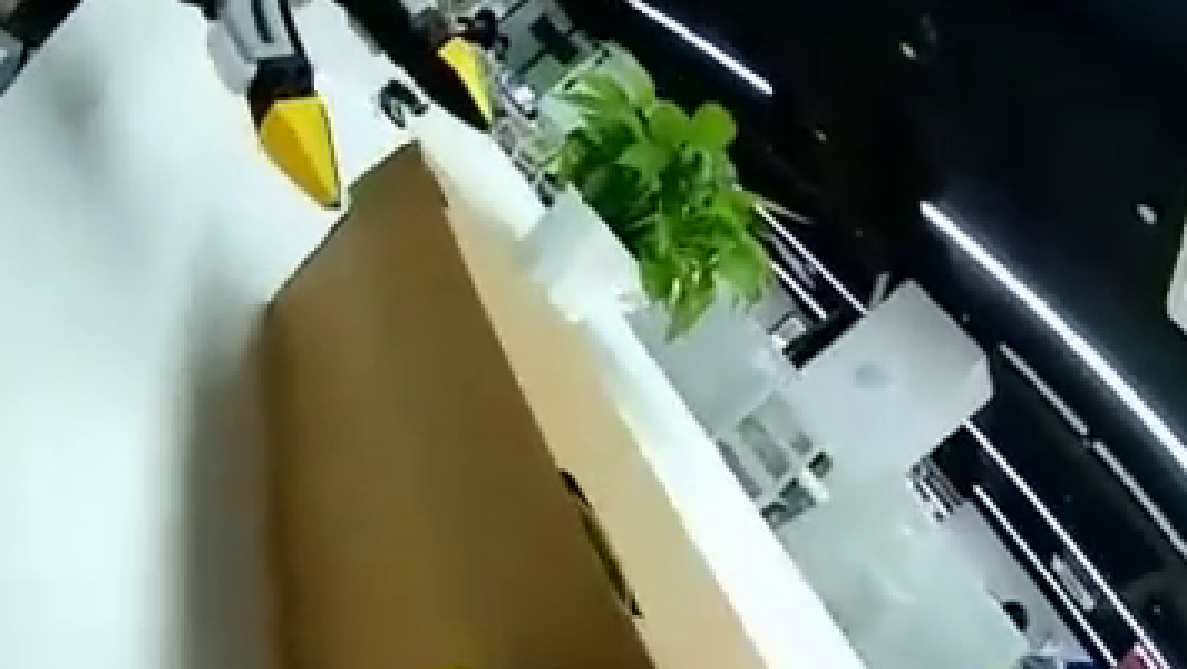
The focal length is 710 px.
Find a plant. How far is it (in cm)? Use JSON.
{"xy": [643, 158], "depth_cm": 78.6}
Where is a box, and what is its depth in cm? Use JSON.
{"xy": [473, 516], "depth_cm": 16.0}
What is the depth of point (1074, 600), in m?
4.18
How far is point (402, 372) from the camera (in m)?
0.21
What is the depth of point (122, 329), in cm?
20.4
